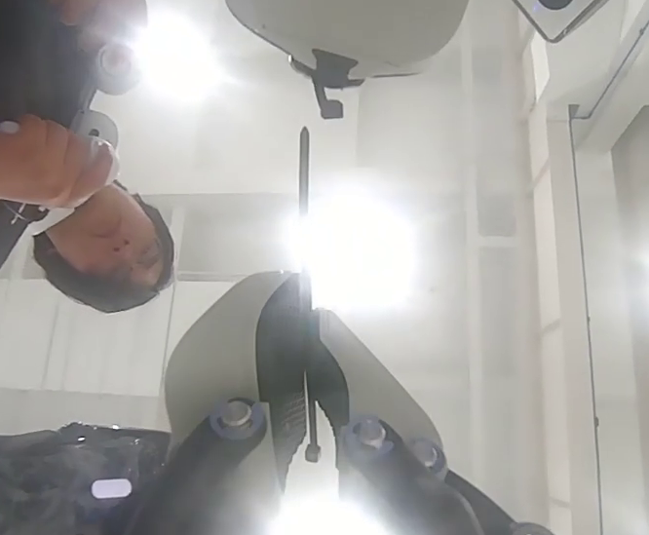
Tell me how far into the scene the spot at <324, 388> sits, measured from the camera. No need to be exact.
108mm
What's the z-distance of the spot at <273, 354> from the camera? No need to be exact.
107mm
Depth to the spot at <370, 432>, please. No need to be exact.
86mm
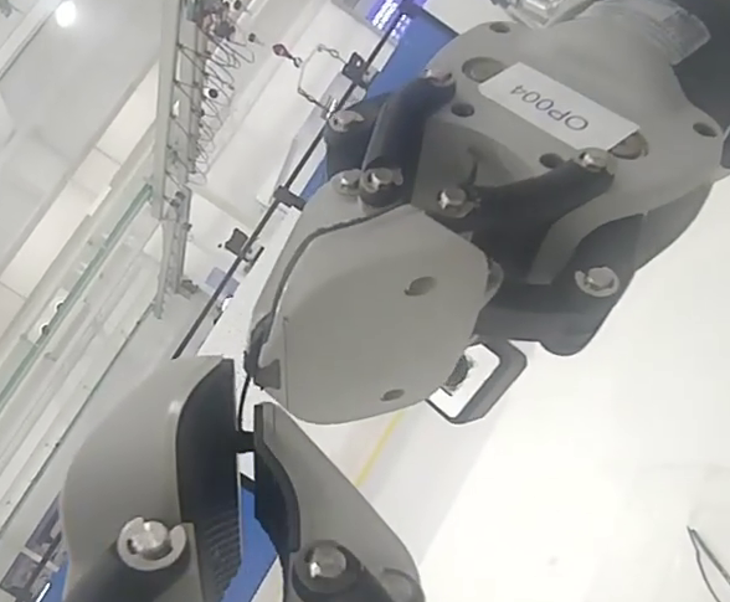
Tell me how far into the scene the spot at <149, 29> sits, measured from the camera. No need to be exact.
5552mm
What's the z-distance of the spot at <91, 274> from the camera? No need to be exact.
5658mm
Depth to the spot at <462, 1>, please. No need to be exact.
4053mm
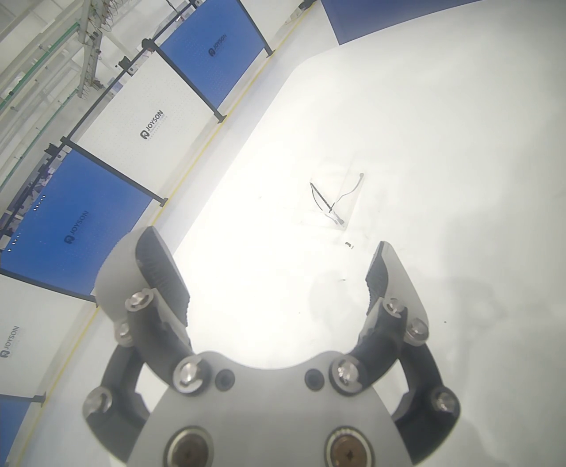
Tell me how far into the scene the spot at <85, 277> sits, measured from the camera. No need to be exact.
2433mm
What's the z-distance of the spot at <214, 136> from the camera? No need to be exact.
2942mm
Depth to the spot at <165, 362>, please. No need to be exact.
65mm
